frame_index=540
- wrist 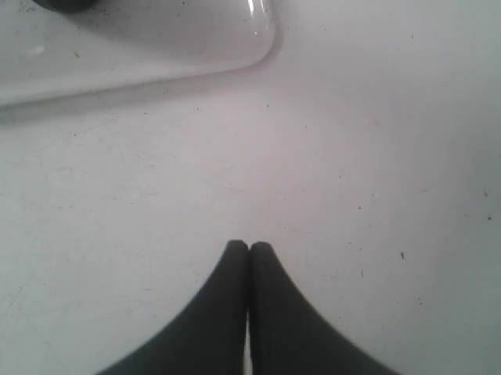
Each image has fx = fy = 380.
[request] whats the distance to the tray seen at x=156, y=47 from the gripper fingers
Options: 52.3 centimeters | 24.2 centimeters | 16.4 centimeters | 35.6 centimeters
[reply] 24.2 centimeters
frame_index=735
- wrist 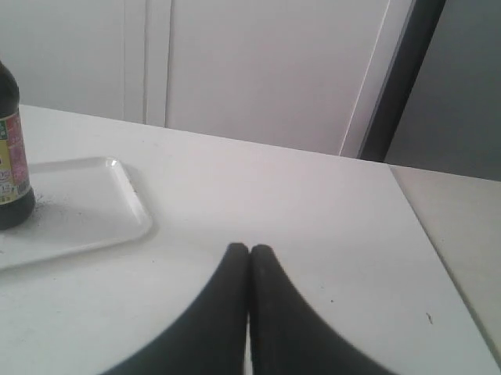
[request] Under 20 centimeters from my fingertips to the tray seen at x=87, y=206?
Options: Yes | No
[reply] No
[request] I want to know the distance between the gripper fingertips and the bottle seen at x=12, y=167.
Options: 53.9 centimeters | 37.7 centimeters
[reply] 37.7 centimeters
